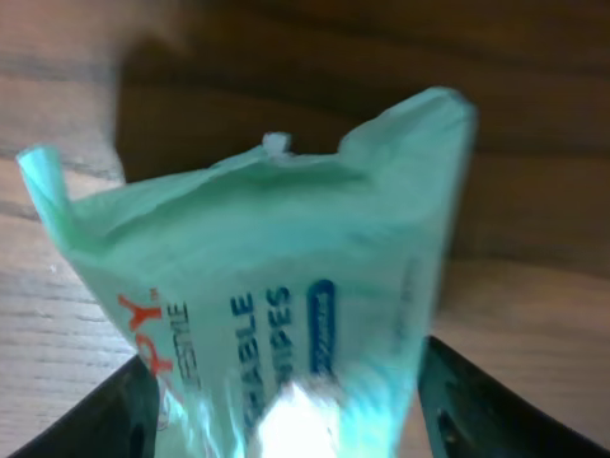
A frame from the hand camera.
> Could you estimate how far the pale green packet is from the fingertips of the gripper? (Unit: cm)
About 3.3 cm
